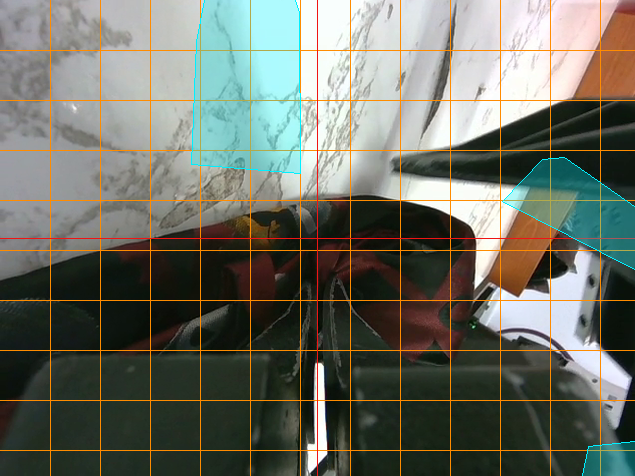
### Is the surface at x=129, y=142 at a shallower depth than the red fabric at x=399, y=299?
Yep

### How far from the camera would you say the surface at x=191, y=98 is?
8.5 centimeters

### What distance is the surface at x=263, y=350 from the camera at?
8.4 centimeters

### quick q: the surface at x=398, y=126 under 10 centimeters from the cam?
Nope

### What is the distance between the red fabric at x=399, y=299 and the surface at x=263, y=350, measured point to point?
6.7 centimeters

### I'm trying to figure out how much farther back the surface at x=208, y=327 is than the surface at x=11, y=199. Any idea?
3.3 centimeters

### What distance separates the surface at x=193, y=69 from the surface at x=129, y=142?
2.0 centimeters

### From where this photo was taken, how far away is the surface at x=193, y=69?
8.2 centimeters

